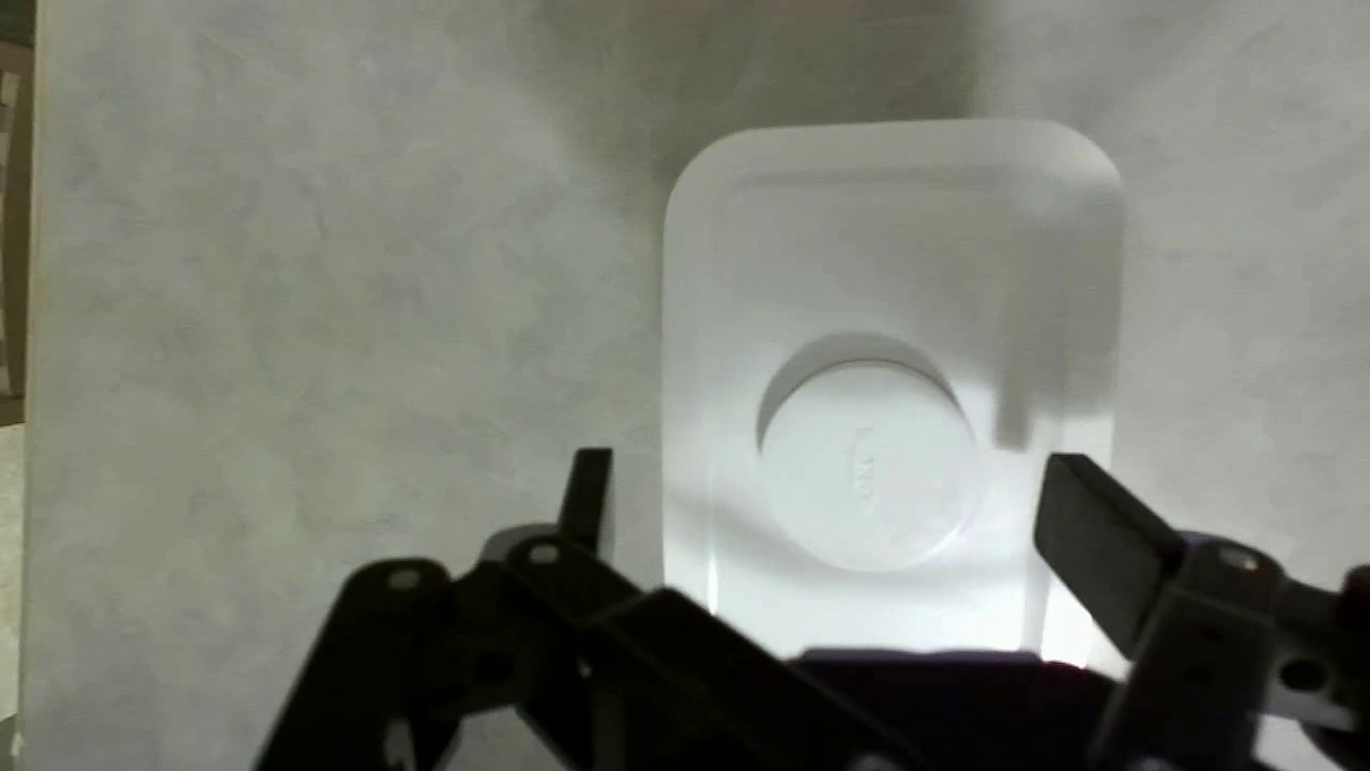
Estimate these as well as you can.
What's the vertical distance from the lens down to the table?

35.7 cm.

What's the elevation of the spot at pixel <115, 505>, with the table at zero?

0.0 cm.

